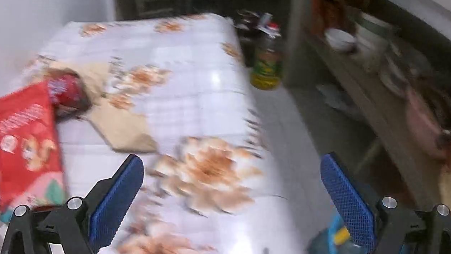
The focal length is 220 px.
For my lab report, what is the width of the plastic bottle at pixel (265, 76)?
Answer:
Best guess: 12.7 centimeters.
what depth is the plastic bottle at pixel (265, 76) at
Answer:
107.9 centimeters, roughly.
